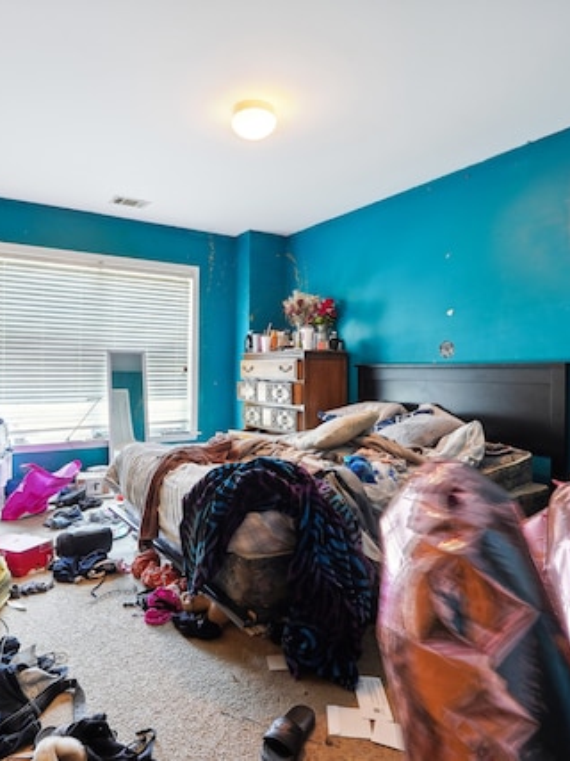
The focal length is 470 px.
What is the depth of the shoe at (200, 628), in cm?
203.1
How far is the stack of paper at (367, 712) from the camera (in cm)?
152.4
